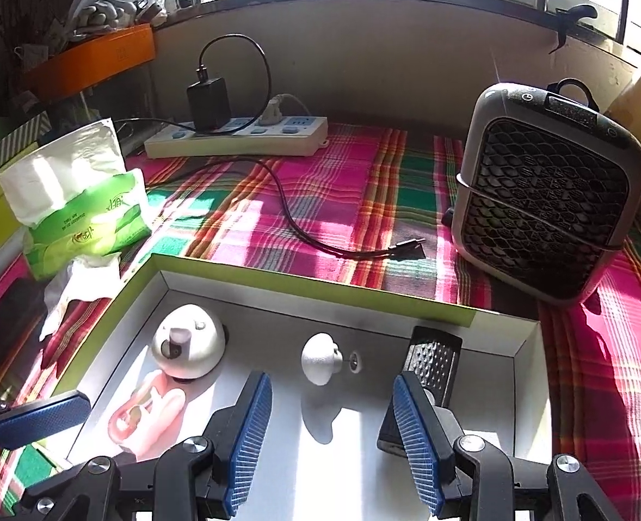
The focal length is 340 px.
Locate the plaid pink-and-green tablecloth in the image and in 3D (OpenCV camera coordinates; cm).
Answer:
(386,191), at (6.2, -6.6, 31.2)

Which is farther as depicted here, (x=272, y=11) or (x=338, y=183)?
(x=272, y=11)

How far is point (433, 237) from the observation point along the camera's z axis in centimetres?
25.4

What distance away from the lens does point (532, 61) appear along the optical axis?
0.346m

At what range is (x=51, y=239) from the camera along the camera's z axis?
235 mm

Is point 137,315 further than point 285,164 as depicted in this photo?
No

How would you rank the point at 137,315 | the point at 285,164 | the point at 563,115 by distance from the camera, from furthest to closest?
the point at 285,164
the point at 137,315
the point at 563,115

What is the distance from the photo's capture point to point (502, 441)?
134 millimetres

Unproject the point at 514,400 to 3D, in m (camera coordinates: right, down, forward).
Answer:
(0.107, 0.074, 0.149)

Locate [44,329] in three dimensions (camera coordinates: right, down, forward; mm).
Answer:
(-220, 47, 195)

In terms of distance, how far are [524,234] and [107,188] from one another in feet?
1.118

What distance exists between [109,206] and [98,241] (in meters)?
0.035

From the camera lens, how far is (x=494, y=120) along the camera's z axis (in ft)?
0.530

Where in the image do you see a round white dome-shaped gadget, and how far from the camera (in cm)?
[187,347], 17.0 cm

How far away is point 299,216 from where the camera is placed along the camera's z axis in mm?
284

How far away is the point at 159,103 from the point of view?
1.879 feet

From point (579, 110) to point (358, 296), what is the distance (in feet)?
0.551

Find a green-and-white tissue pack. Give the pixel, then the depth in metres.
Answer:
[81,208], 0.257 metres

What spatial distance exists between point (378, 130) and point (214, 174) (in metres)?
0.226

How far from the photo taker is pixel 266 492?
127 mm

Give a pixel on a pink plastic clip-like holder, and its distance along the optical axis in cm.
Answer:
(145, 414), 14.3 cm

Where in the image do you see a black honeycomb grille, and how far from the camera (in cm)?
(547, 191), 15.9 cm
